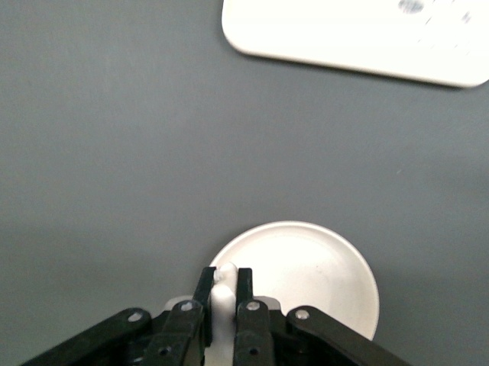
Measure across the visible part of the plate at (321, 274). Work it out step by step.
True span ≈ 17.3 cm
Edge pixels: (224, 247), (377, 292)
Span in the image = √((377 - 224)² + (292 - 247)²) = 159 px
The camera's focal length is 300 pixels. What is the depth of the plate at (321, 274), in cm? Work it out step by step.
Depth = focal length × true span / span in the image = 300 × 17.3 / 159 = 32.6 cm
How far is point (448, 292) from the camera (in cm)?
34.3
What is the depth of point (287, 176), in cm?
33.5
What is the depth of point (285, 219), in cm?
33.9
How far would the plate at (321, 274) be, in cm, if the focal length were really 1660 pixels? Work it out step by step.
Depth = focal length × true span / span in the image = 1660 × 17.3 / 159 = 180.6 cm
